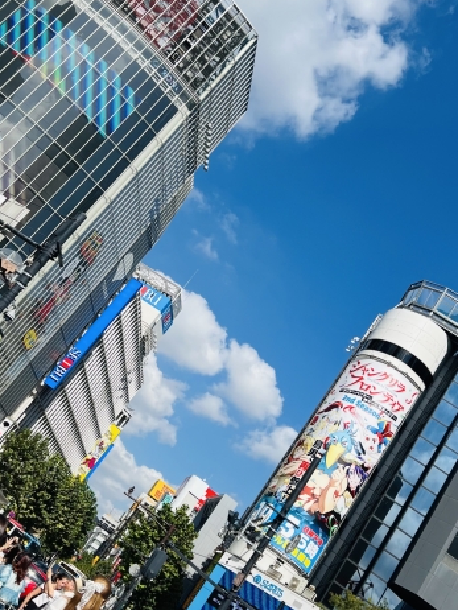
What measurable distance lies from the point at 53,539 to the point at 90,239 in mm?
22766

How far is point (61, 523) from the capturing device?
55.9 meters

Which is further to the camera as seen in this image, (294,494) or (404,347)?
(404,347)

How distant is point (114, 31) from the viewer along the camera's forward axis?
5433cm

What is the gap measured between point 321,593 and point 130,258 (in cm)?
2884

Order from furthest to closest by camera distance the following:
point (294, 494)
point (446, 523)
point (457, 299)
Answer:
point (457, 299)
point (446, 523)
point (294, 494)

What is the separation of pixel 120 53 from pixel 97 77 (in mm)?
2919

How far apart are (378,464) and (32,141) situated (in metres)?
33.0

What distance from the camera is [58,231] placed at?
54.5 feet

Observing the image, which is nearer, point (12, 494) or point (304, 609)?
point (304, 609)

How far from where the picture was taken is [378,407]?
5084 cm

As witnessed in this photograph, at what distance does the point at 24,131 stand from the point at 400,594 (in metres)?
37.3

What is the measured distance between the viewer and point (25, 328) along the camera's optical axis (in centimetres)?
5599

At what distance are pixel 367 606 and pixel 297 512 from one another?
47.2 ft

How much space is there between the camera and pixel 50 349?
6705 cm

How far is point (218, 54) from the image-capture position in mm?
60317

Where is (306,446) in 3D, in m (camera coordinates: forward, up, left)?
(49.39, -9.36, -5.13)

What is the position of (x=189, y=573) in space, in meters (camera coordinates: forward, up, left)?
(54.16, -19.46, 2.88)

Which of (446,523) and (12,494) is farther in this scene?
(12,494)

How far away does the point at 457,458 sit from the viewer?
164ft

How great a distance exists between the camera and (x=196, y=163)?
66989mm

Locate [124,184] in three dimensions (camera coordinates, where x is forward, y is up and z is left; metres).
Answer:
(53.43, 8.70, 7.51)

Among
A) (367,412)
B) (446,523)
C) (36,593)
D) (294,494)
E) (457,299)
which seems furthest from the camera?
(457,299)
